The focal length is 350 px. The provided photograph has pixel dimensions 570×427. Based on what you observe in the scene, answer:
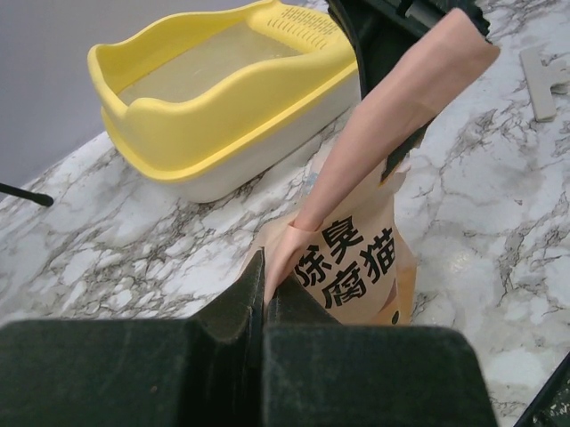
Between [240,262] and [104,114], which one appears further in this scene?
[104,114]

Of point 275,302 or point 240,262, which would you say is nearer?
point 275,302

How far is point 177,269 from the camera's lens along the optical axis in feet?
1.403

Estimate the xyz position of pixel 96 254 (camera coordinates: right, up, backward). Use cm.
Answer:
(-25.9, -5.0, -47.0)

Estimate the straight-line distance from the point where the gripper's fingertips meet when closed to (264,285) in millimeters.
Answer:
43

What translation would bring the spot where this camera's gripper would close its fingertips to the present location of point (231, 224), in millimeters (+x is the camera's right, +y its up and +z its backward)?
(-66, 10, -300)

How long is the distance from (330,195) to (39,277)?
1.690 ft

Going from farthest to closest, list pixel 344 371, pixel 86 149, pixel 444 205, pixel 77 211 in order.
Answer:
pixel 86 149, pixel 77 211, pixel 444 205, pixel 344 371

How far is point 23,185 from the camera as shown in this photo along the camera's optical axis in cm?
60.6

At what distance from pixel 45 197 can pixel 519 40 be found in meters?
0.773

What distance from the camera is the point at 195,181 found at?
40.7cm

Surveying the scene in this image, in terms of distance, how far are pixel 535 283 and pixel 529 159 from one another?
0.523 feet

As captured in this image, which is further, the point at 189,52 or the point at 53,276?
the point at 189,52

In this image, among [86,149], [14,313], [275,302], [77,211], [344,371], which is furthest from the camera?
[86,149]

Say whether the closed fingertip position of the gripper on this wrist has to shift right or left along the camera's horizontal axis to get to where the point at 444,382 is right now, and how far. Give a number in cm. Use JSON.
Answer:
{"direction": "right", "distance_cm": 2.0}

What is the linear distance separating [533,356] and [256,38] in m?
0.573

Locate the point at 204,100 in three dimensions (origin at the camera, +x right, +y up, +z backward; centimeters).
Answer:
(-8.7, 12.4, -36.6)

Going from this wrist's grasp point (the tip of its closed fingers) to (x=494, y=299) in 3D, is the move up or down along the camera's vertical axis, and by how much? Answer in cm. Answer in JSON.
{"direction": "down", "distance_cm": 5.9}

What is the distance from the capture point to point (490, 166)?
1.351ft

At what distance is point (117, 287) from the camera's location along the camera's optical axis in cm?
43.2

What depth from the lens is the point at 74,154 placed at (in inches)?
24.30

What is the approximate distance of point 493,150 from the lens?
0.424m

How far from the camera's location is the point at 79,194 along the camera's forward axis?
1.806 ft

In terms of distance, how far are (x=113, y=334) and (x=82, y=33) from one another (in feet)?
2.201

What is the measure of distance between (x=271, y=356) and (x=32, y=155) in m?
0.724

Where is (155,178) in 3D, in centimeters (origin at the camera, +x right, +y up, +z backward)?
(-15.1, 4.5, -39.9)

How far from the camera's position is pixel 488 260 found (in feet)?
1.149
